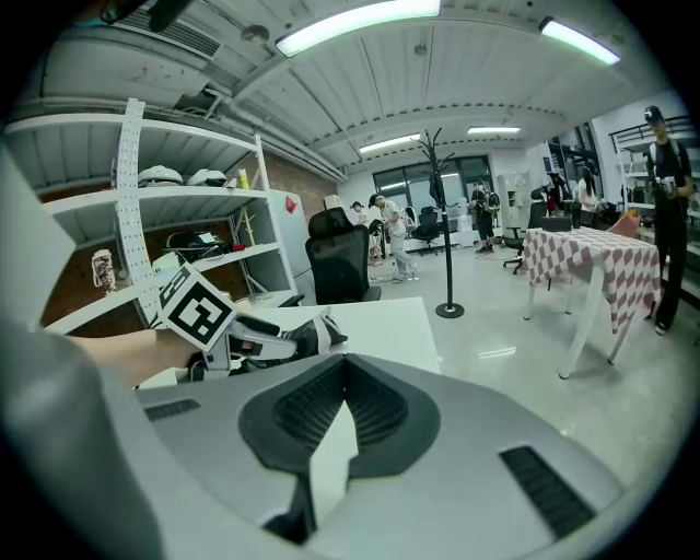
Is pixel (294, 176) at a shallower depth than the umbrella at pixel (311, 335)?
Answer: no
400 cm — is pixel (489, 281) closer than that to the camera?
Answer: yes
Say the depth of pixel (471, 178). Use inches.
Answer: The camera sees pixel (471, 178) at a depth of 144.6 in.
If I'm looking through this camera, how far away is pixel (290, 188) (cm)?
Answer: Looking through the camera, pixel (290, 188) is about 264.8 cm away.
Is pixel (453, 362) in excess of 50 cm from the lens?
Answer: yes
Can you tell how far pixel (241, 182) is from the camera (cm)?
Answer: Pixel (241, 182) appears at a camera distance of 107.6 cm.
